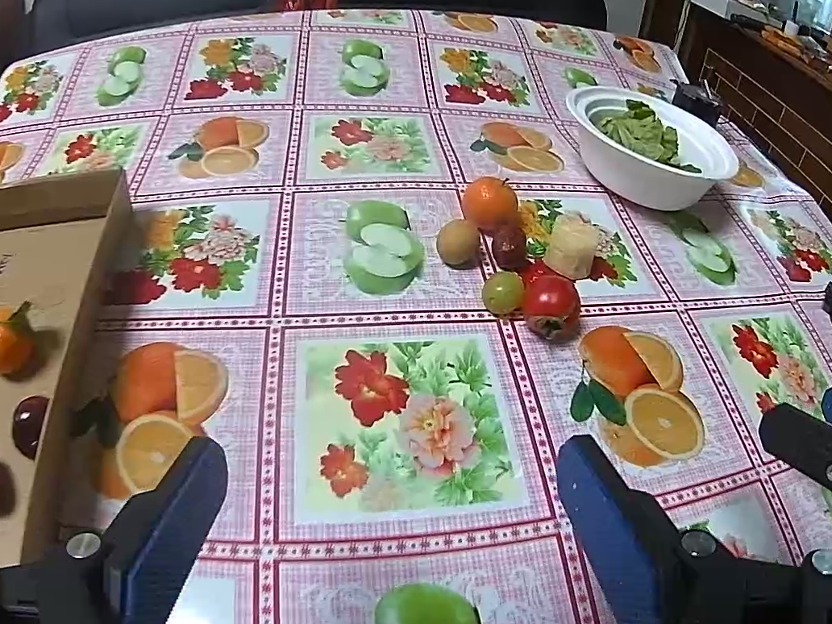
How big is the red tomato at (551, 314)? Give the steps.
True span ~ 3.4 cm
Endpoints: (551, 274), (551, 339)
Span in pixels = 339 - 274 = 65 px
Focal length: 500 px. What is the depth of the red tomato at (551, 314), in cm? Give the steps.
Depth = focal length * true span / span in pixels = 500 * 3.4 / 65 = 26.2 cm
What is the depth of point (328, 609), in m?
0.163
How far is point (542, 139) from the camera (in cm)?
41.8
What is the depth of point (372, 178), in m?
0.353
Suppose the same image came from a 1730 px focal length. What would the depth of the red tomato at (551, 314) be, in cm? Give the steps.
Depth = focal length * true span / span in pixels = 1730 * 3.4 / 65 = 90.5 cm
